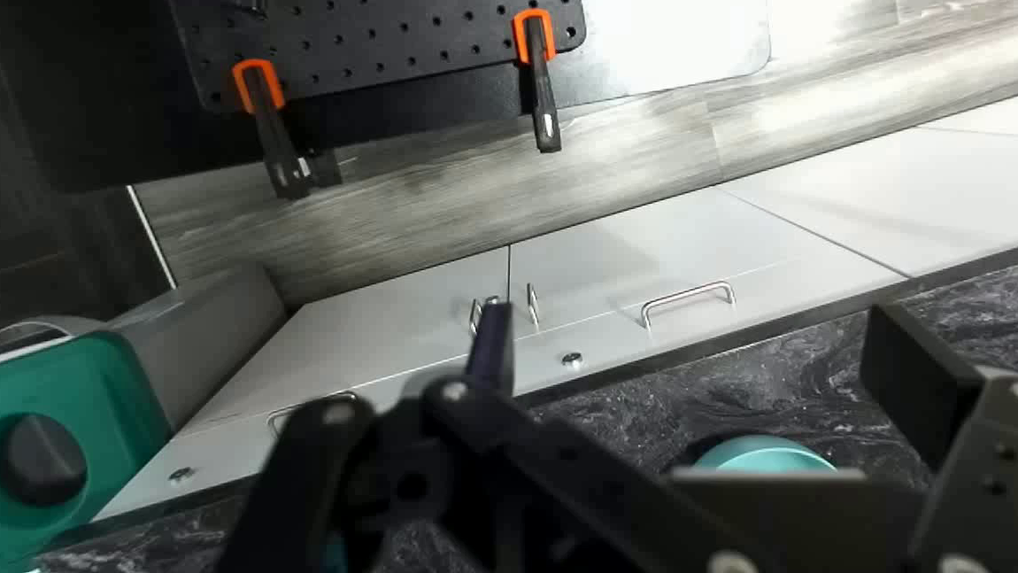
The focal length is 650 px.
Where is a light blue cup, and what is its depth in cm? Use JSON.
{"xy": [759, 454], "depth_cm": 58.4}
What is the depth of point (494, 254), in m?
1.36
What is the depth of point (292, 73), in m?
0.51
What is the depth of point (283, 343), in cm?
112.9
